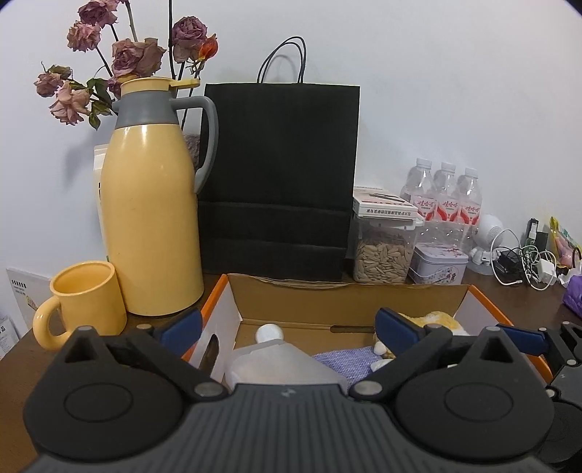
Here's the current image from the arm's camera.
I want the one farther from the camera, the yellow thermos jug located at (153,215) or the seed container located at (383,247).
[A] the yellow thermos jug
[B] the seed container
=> B
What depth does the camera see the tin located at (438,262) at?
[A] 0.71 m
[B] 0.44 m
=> B
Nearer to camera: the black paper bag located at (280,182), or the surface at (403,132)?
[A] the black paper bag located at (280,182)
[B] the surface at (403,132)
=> A
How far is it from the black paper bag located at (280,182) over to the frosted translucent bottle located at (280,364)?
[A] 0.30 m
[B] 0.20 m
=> A
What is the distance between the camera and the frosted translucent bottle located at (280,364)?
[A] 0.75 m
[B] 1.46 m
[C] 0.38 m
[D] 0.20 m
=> D
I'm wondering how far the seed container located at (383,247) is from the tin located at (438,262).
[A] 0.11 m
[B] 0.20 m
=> A
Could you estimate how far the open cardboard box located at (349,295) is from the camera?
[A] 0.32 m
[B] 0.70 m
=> A
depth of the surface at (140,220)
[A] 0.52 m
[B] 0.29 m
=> B
